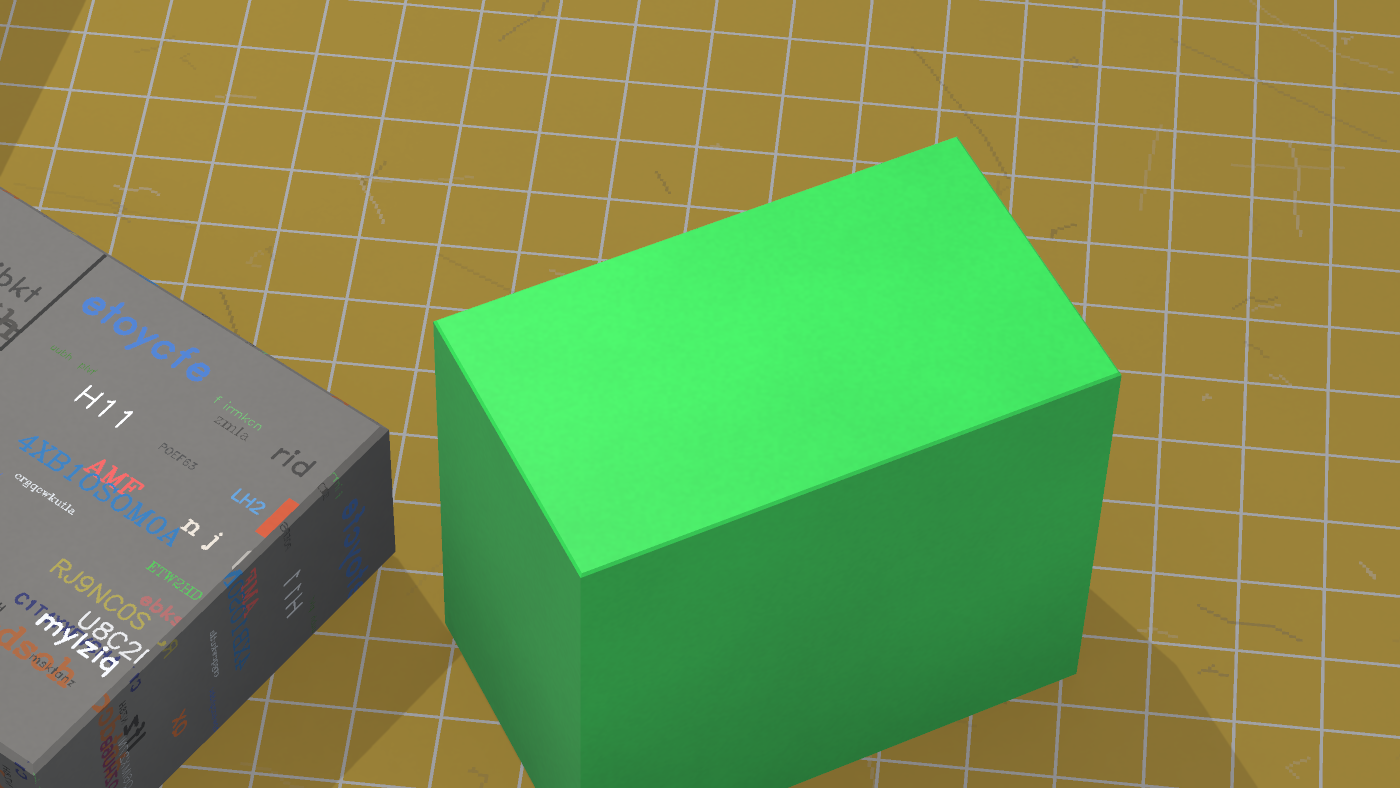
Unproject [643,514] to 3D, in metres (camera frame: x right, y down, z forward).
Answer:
(-0.006, 0.014, 0.508)

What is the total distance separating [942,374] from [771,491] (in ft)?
0.087

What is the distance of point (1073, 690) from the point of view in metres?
0.568

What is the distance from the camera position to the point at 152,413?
0.559m

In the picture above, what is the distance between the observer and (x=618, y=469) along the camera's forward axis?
512 mm

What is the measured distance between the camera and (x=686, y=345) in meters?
0.523

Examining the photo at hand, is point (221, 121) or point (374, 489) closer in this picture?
point (374, 489)

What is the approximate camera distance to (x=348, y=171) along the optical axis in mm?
620

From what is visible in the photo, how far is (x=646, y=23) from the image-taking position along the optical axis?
0.639 metres

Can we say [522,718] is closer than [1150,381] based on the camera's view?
Yes

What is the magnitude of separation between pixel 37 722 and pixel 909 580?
0.105 metres

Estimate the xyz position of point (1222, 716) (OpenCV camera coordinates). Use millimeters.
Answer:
(66, 41, 566)

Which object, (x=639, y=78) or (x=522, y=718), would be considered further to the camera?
(x=639, y=78)

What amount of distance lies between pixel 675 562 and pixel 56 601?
8.1 centimetres

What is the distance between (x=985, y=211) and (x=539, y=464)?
66 mm

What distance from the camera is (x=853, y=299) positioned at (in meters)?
0.528

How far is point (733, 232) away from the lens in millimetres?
534
